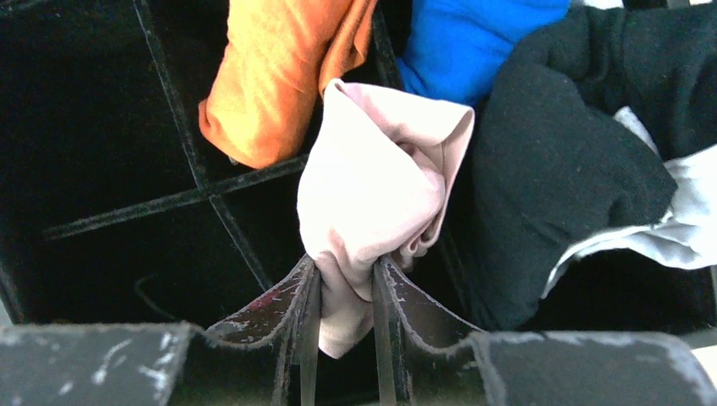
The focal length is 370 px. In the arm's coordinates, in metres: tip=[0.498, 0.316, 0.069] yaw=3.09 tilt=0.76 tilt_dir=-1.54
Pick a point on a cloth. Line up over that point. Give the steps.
Cloth: at (386, 154)
Going straight down, the gripper lands at: (349, 255)
Offset right in the image ~ 0.015 m
Offset up in the image ~ 0.040 m
Image right, in the arm's axes = (cos(yaw), sin(yaw)) = (cos(3.09), sin(3.09)) = (-0.999, 0.052)
Image up, in the arm's axes = (-sin(yaw), cos(yaw)) = (-0.052, -0.999)
Move = offset right * image right + offset up * image up = 0.015 * (-0.999, 0.052) + 0.040 * (-0.052, -0.999) = (-0.017, -0.039) m
Target = tip + move = (0.498, 0.316) + (-0.017, -0.039) = (0.481, 0.277) m
Distance to move = sqrt((-0.017)**2 + (-0.039)**2) = 0.043 m
Lined up already (within 0.02 m)? 0.043 >= 0.02, so no
